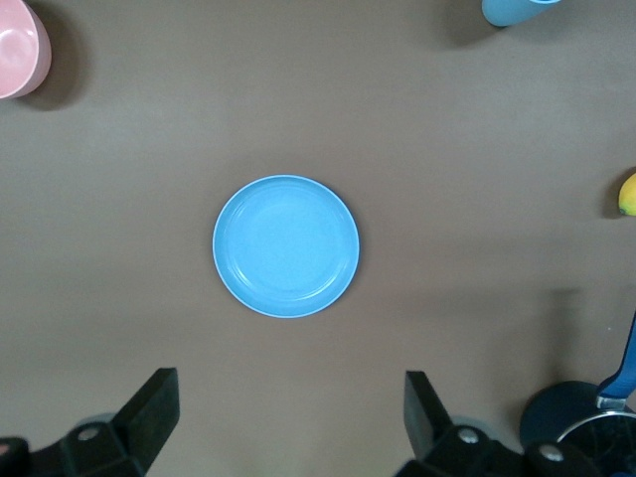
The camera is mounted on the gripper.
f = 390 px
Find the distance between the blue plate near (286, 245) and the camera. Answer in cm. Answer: 54.4
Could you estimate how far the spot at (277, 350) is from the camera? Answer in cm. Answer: 58.0
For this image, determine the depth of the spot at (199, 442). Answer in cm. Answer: 61.3
